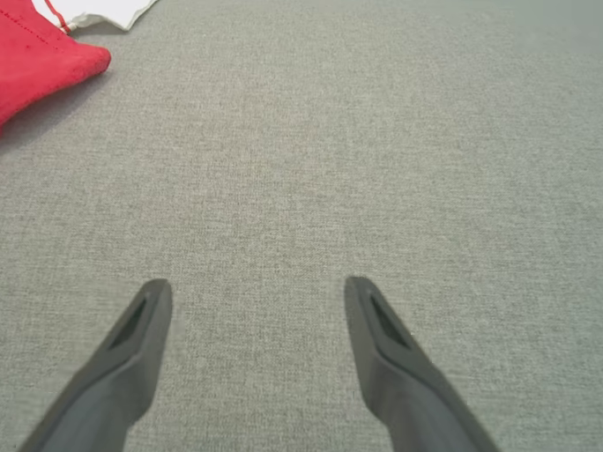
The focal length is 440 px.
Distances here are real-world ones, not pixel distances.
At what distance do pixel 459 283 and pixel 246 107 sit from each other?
0.16 m

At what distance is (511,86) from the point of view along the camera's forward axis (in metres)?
0.32

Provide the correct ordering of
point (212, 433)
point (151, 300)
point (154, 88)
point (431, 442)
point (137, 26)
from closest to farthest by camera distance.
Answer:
point (431, 442)
point (151, 300)
point (212, 433)
point (154, 88)
point (137, 26)

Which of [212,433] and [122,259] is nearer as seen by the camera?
[212,433]

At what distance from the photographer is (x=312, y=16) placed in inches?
15.05

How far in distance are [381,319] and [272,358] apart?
9.0cm

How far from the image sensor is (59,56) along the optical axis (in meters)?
0.26

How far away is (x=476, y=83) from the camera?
1.036ft

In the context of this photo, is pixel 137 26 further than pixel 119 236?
Yes

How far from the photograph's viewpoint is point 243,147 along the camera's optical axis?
9.64 inches

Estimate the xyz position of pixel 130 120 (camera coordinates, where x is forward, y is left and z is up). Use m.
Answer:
(0.253, 0.102, 0.063)

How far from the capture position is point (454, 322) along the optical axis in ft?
0.63

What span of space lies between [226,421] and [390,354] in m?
0.10

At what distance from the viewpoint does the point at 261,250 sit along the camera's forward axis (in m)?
0.20

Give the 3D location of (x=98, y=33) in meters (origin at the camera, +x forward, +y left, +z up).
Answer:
(0.331, 0.158, 0.151)

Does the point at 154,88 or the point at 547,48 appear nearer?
the point at 154,88

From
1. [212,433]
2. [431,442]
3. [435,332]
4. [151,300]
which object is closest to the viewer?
[431,442]

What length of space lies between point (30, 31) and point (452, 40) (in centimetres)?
30.4

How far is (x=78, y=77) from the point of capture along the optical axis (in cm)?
25.3

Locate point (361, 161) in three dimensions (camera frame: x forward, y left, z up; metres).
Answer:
(0.246, -0.032, 0.035)

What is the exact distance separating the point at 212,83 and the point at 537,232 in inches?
8.10

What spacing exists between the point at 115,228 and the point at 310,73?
0.17 metres

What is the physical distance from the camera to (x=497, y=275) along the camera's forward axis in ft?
0.69
